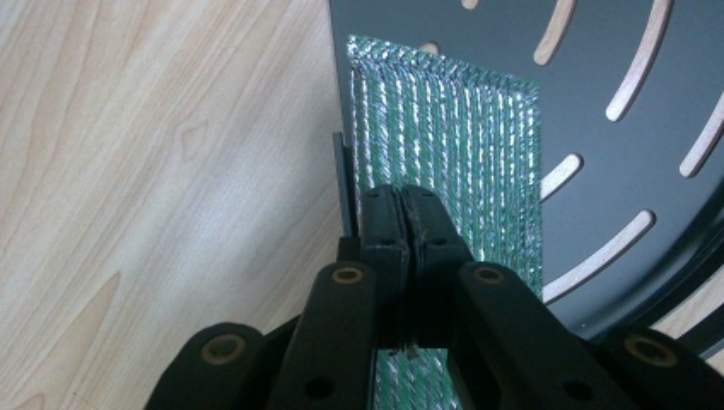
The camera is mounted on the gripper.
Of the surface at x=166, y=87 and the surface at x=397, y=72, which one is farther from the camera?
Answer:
The surface at x=166, y=87.
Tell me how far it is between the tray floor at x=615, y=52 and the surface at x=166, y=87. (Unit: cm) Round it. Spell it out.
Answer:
Twenty centimetres.
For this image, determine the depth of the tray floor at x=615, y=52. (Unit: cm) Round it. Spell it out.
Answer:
Sixteen centimetres.
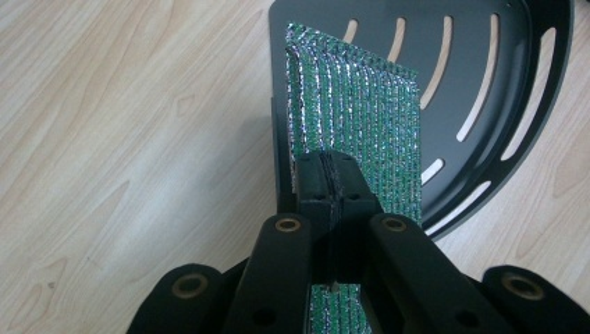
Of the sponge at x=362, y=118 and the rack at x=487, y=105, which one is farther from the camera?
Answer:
The rack.
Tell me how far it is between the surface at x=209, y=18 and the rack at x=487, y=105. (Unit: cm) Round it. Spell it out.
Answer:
Twenty-four centimetres.
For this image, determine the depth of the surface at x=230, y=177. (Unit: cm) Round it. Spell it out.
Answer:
Twenty-three centimetres.
